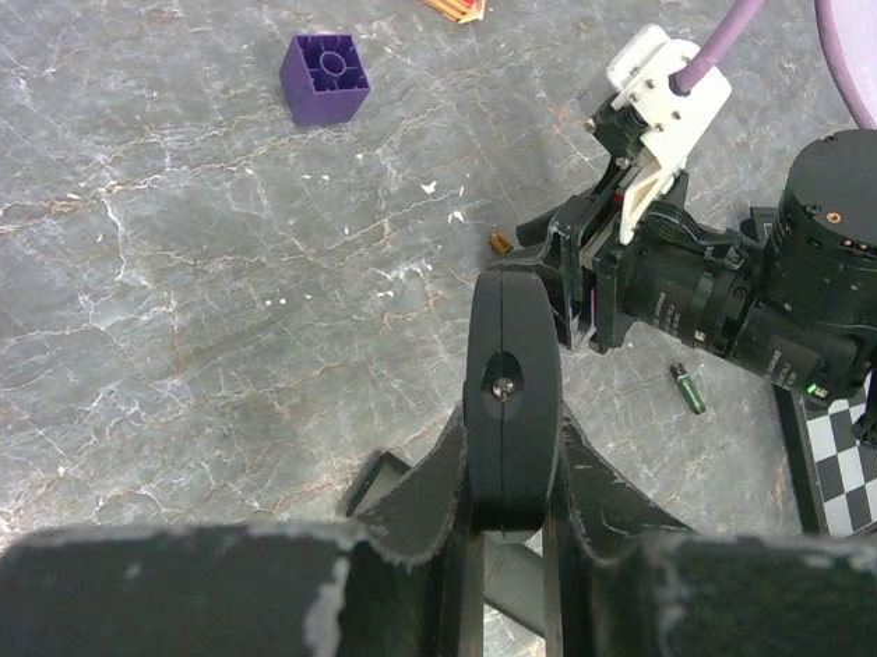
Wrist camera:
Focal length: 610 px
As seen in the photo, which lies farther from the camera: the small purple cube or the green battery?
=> The green battery
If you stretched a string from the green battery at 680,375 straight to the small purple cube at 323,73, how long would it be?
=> 320 mm
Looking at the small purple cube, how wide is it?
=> 45 mm
